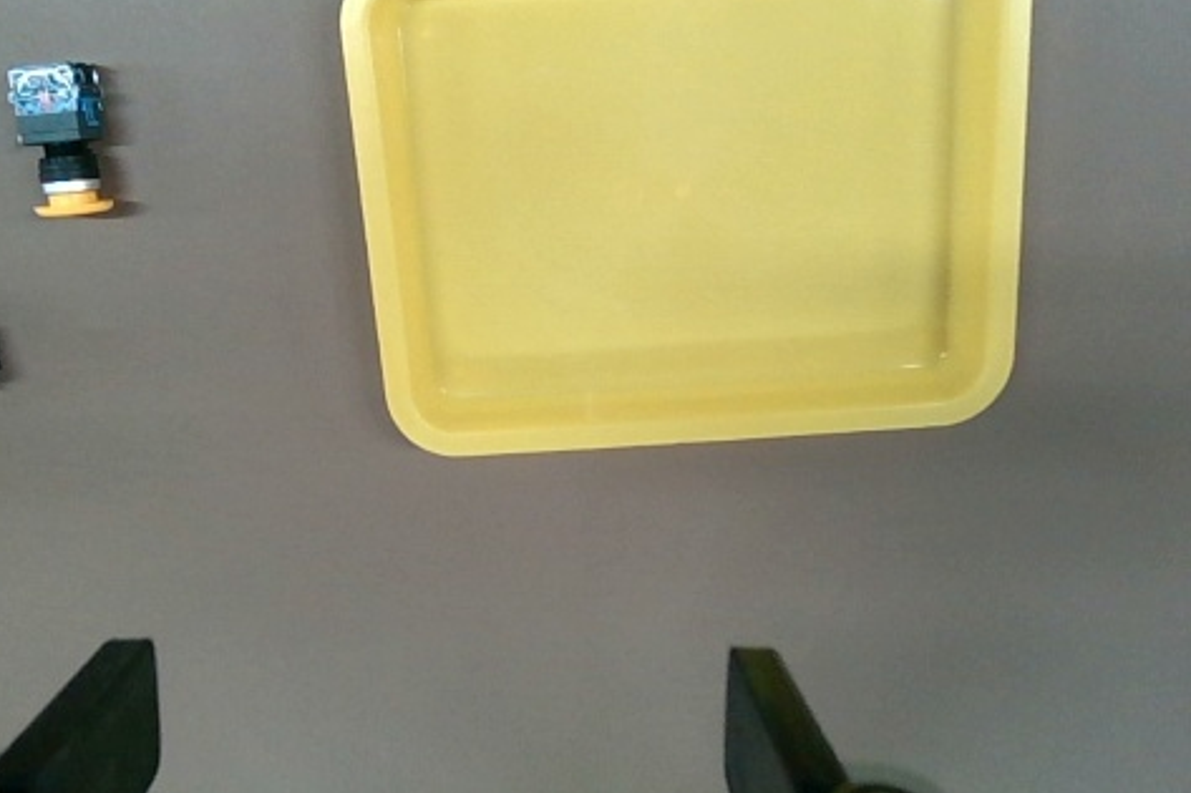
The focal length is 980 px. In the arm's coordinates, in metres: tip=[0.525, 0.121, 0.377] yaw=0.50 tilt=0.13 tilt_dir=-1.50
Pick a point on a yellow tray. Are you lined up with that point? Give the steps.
Yellow tray: pixel (693, 169)
Spot straight below the gripper: (528, 262)
Offset right in the picture ≈ 0.088 m
Offset up in the picture ≈ 0.049 m
Picture right, in the arm's axes = (cos(yaw), sin(yaw)) = (cos(0.50), sin(0.50)) = (0.878, 0.479)
Picture up, in the arm's axes = (-sin(yaw), cos(yaw)) = (-0.479, 0.878)
Move = offset right · picture right + offset up · picture up = 0.088 · (0.878, 0.479) + 0.049 · (-0.479, 0.878) = (0.054, 0.085) m
Goal = tip + move = (0.525, 0.121) + (0.054, 0.085) = (0.579, 0.206) m
Length of the move = √(0.054² + 0.085²) = 0.101 m
Lined up (within 0.02 m)? 0.101 ≥ 0.02, so no
